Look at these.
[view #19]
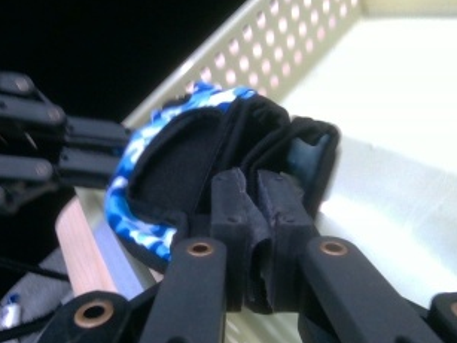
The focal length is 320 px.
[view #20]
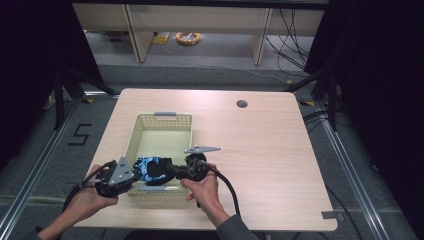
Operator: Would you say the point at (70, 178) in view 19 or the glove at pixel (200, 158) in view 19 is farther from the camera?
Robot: The point at (70, 178) in view 19.
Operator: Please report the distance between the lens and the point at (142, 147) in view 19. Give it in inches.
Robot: ~5.6 inches.
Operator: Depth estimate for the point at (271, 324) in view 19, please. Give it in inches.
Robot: ~6.8 inches.
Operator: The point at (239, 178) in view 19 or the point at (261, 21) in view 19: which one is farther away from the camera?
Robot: The point at (261, 21) in view 19.
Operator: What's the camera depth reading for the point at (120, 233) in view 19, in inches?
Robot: ~4.2 inches.
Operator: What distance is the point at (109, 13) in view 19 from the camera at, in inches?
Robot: ~21.8 inches.
